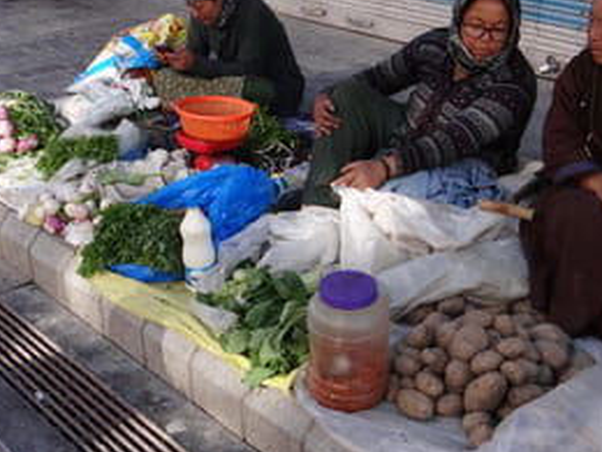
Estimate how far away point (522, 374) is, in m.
2.762
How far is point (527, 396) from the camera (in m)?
2.727
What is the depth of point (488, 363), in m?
2.785
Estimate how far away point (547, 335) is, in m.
3.014
